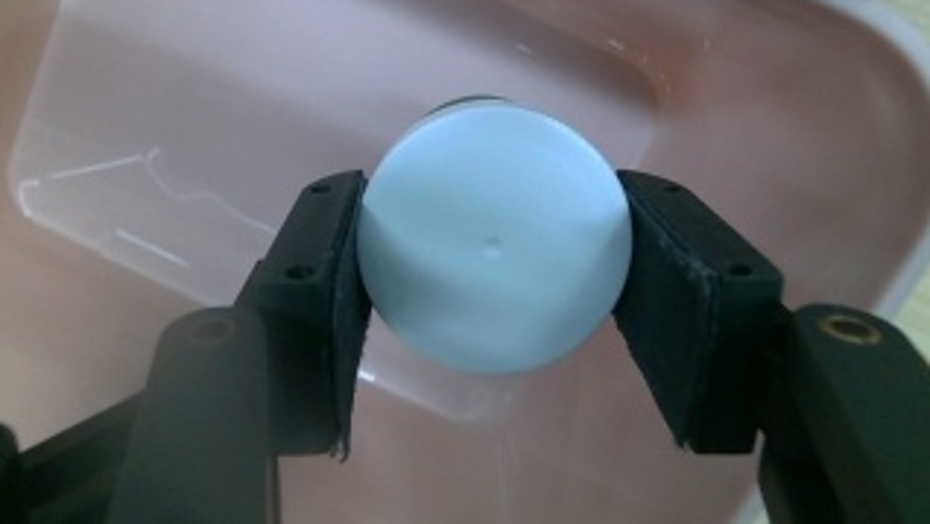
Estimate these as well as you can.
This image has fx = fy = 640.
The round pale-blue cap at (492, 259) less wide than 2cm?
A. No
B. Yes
A
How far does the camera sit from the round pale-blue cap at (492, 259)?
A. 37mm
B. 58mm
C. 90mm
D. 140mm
C
